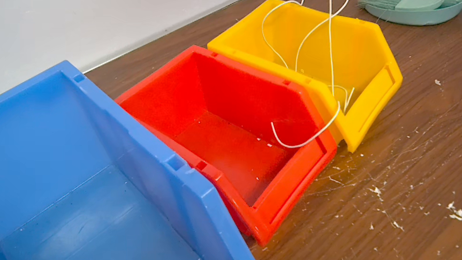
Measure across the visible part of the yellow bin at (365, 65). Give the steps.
Physical span ≈ 18.7 cm
Edge pixels: (255, 9), (385, 104)
Apparent span = √((385 - 255)² + (104 - 9)²) = 161 px
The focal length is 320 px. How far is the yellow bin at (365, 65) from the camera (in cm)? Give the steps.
Distance = focal length · physical span / apparent span = 320 · 18.7 / 161 = 37.2 cm
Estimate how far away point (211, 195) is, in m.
0.184
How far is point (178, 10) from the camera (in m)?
0.569
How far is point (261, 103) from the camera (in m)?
0.329
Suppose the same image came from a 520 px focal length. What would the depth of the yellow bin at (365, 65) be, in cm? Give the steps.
Distance = focal length · physical span / apparent span = 520 · 18.7 / 161 = 60.4 cm
